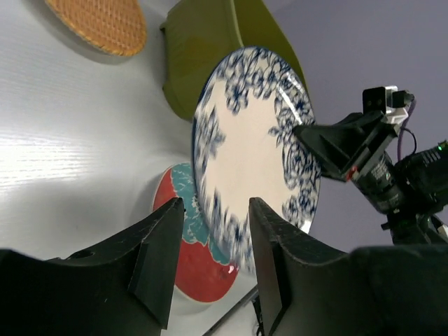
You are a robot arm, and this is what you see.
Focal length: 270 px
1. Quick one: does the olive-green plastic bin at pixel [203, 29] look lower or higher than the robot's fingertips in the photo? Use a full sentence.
In the photo, the olive-green plastic bin at pixel [203, 29] appears higher than the robot's fingertips.
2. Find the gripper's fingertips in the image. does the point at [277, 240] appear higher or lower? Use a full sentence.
The point at [277, 240] is lower in the image.
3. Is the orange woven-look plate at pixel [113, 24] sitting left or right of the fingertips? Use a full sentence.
The lateral correction needed for the orange woven-look plate at pixel [113, 24] is to the left.
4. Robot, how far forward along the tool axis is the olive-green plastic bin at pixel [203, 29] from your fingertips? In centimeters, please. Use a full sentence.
Measured along the approach axis, the fingertips are short of the olive-green plastic bin at pixel [203, 29] by 35.8 cm.
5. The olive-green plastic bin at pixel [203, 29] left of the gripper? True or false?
True
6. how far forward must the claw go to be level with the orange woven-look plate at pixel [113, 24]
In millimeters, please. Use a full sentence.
To be level with the orange woven-look plate at pixel [113, 24], the gripper must still advance 334 mm.
